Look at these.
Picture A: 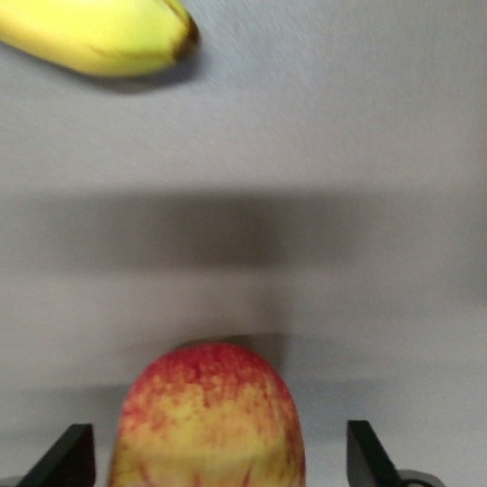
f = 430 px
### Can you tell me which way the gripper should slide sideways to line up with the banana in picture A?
left

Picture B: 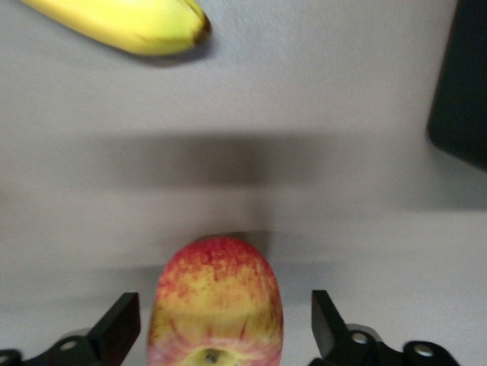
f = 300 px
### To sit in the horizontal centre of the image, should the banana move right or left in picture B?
right

